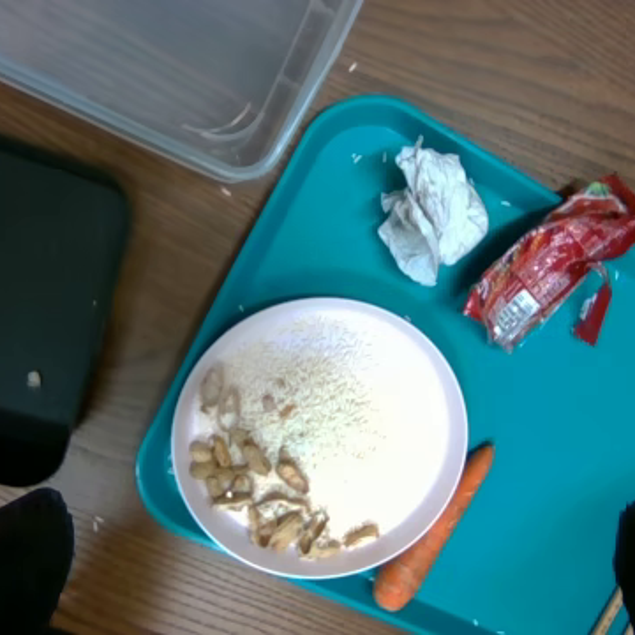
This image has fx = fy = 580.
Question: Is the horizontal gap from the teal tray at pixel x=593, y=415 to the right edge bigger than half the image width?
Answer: No

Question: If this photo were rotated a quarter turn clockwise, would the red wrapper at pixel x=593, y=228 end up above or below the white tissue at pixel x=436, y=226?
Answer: Below

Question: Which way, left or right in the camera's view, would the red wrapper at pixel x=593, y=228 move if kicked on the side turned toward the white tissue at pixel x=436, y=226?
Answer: Right

